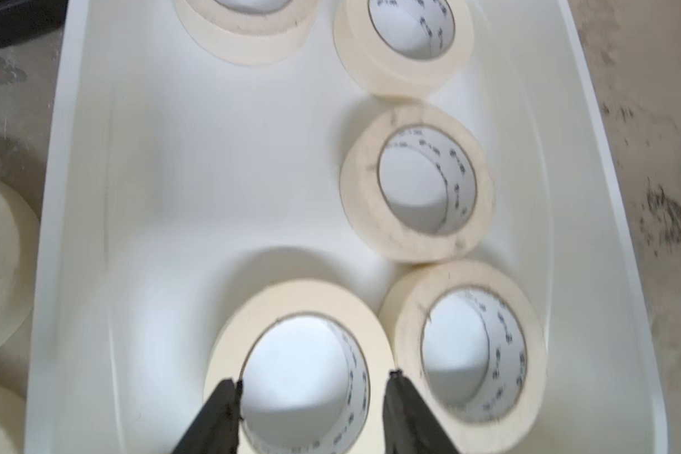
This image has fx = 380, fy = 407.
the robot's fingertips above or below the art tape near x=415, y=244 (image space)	below
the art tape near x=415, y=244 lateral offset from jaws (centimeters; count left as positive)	-6.7
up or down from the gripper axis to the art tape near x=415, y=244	down
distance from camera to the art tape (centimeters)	26.1
